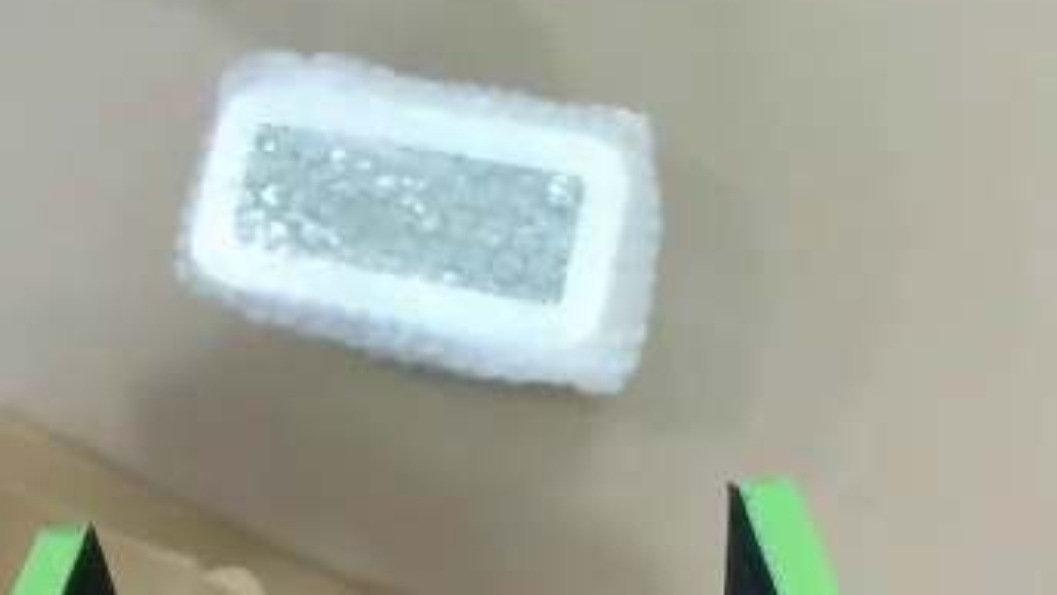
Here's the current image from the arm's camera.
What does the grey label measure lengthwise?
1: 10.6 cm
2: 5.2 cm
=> 1
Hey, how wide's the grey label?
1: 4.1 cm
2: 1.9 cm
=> 1
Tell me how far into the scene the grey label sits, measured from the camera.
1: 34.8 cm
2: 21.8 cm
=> 1
